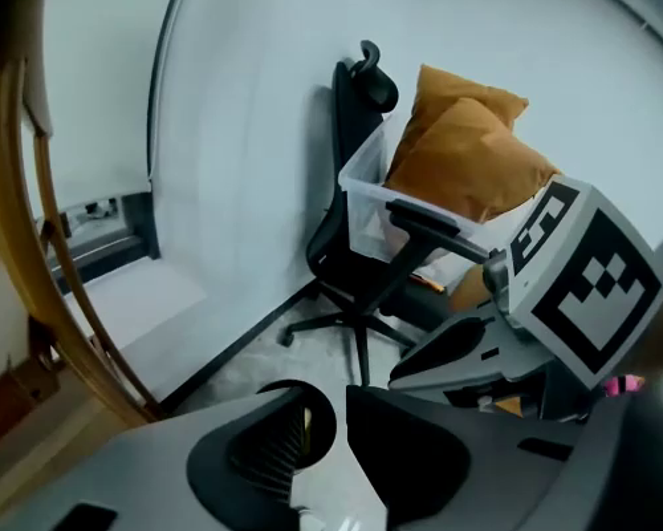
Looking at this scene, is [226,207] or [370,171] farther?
[370,171]

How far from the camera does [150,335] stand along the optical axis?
0.323 metres

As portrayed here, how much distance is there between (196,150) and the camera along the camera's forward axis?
30.2 centimetres

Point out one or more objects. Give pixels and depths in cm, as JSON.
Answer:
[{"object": "bin", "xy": [316, 413], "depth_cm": 50.0}]

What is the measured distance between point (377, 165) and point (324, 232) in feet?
1.112

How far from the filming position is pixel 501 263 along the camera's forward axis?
11.1 centimetres

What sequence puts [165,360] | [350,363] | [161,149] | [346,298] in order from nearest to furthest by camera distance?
[161,149]
[165,360]
[350,363]
[346,298]

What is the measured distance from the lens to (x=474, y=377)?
88mm

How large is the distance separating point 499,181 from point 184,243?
743mm

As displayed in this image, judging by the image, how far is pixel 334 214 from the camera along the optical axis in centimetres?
60.9

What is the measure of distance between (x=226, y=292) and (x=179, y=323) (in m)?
0.158

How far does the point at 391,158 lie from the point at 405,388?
95.5 centimetres

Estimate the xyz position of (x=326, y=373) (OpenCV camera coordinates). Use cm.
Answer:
(-1.8, 46.2, 78.0)

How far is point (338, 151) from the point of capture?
1.675 feet

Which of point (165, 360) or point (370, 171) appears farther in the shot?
point (370, 171)

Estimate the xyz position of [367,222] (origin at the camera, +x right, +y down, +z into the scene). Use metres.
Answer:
(0.109, -0.130, 0.593)

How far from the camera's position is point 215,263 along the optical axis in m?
0.453

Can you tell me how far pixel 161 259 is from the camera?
0.511m
